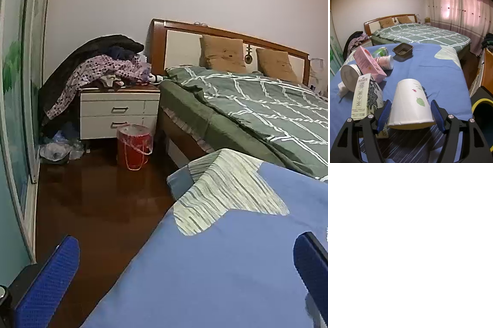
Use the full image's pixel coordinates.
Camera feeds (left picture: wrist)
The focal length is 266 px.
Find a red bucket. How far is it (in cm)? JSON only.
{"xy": [134, 148], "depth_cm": 173.7}
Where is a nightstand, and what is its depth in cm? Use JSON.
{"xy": [117, 113], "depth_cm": 180.1}
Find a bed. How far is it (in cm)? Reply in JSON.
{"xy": [314, 129], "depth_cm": 140.9}
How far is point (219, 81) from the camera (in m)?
1.88
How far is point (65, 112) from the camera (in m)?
1.72
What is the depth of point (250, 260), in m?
0.24
